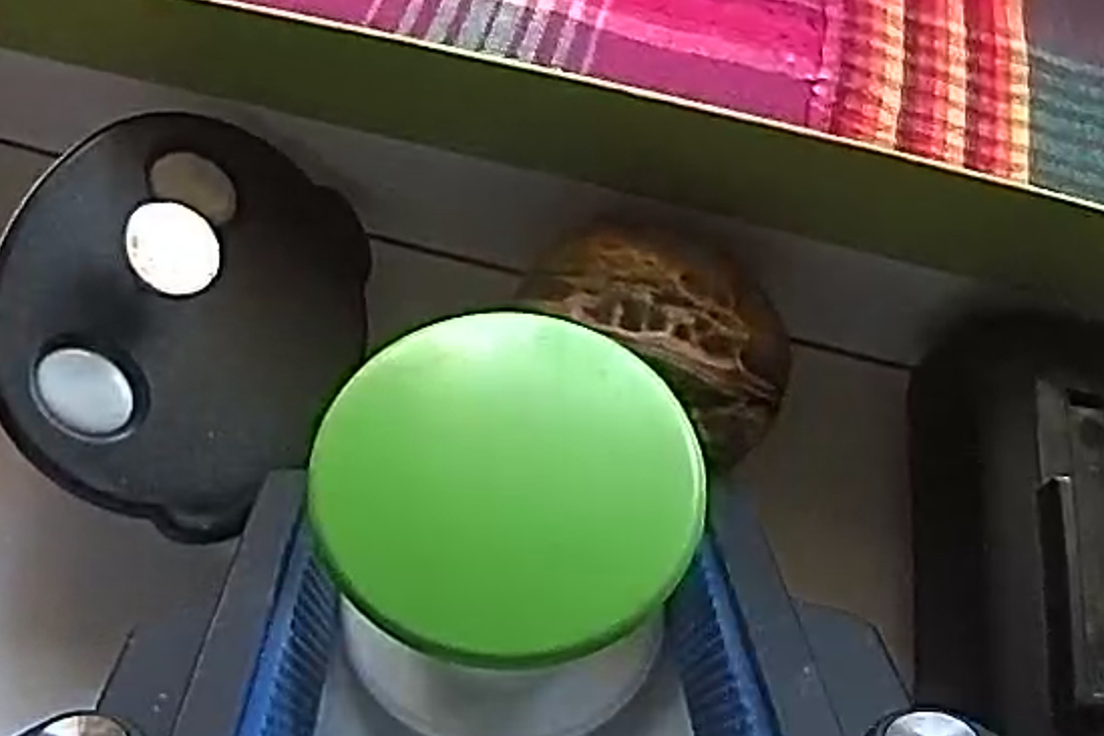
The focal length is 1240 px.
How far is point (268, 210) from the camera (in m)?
0.131
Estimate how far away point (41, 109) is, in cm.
15.2
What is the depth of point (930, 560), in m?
0.120
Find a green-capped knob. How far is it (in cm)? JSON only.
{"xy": [503, 479], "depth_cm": 10.1}
